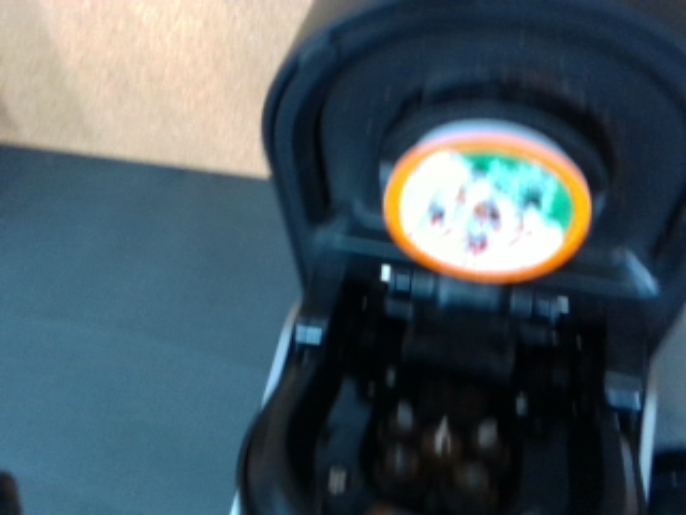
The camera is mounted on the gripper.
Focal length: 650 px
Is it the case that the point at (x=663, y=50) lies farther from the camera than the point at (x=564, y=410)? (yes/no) no
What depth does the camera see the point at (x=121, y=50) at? 54.6 centimeters
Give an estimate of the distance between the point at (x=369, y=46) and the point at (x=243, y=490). 11.0 centimeters
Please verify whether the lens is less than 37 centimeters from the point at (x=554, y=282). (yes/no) yes
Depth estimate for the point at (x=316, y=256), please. 21.5 centimeters
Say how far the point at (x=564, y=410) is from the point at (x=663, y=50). 11.9 centimeters
